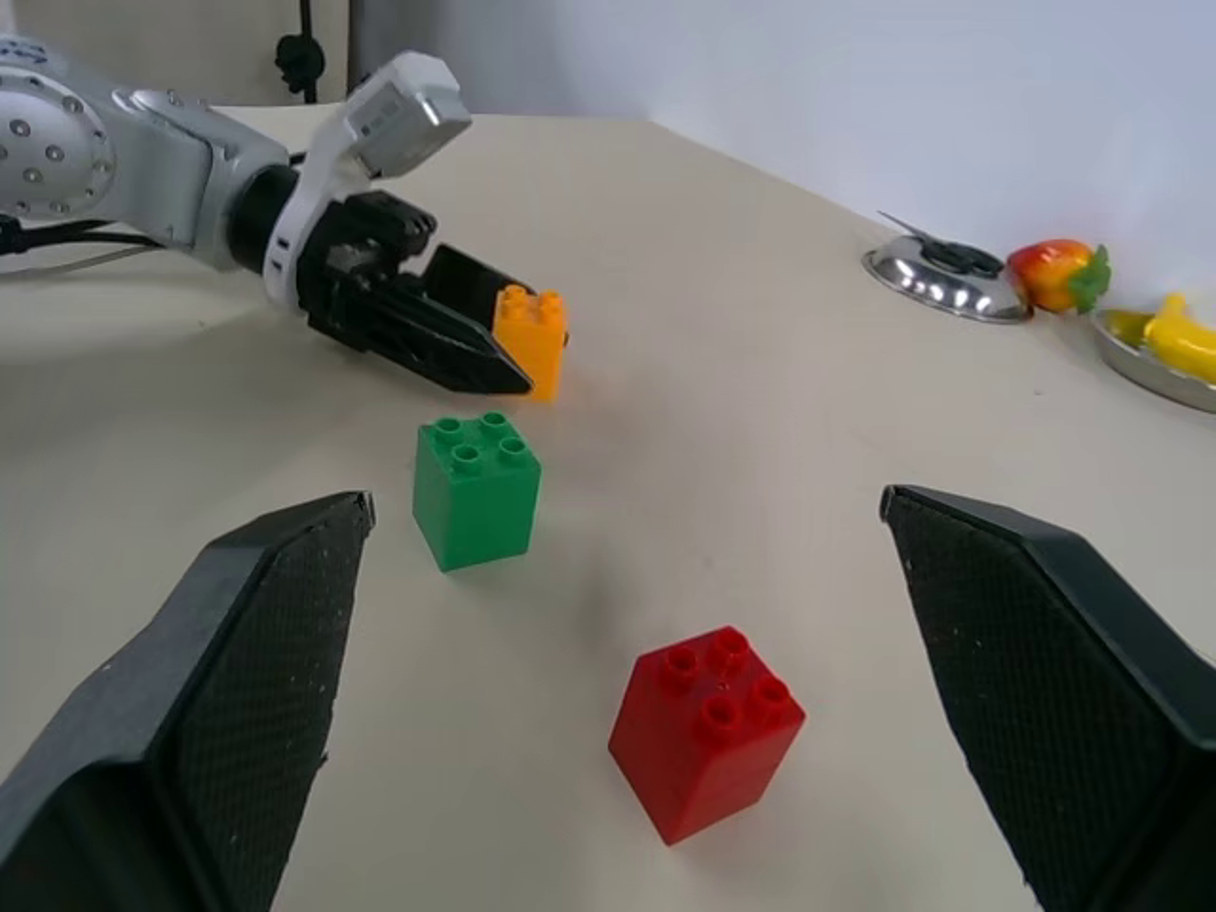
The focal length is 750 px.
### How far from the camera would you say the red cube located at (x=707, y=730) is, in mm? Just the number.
172

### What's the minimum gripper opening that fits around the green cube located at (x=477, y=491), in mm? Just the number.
44

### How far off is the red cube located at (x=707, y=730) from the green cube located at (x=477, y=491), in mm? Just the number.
102

